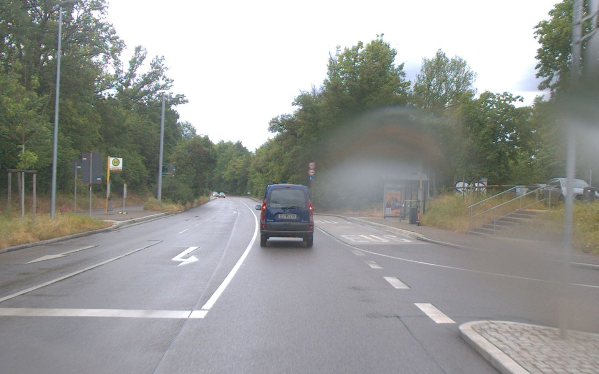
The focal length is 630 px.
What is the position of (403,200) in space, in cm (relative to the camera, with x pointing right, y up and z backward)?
(663, -82, -3979)

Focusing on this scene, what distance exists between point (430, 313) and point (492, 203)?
20.0 m

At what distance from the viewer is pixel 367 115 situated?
203 ft

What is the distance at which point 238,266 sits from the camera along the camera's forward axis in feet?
44.3

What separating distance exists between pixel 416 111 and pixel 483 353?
4464 centimetres

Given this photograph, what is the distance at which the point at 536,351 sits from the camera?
5.73 m

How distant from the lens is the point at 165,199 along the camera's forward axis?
55.2m

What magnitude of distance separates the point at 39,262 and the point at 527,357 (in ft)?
36.6

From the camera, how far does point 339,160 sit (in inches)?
2156

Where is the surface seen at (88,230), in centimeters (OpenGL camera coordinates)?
(-776, -151, -2336)

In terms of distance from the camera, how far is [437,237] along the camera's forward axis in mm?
22216

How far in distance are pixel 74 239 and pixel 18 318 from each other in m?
13.5

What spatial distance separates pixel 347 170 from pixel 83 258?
41724mm

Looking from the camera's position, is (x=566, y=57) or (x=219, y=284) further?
(x=566, y=57)

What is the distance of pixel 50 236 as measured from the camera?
19475 millimetres

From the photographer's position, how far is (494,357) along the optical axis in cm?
583

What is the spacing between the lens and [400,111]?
50.2 metres

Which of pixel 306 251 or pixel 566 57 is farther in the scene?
pixel 566 57

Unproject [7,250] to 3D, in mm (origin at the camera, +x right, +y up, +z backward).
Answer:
(-7400, -1535, -16117)

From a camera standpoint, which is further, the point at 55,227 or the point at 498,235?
the point at 498,235

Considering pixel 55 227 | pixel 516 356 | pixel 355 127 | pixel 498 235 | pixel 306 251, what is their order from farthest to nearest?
pixel 355 127 → pixel 498 235 → pixel 55 227 → pixel 306 251 → pixel 516 356

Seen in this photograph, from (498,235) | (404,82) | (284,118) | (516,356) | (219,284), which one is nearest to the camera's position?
(516,356)

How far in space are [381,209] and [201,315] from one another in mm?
38105
